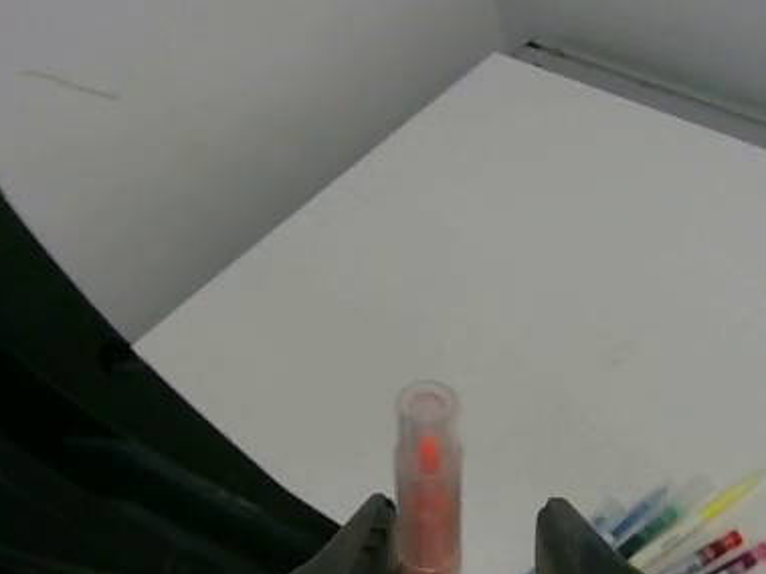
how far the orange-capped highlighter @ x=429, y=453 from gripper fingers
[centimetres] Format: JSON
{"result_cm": 4.4}
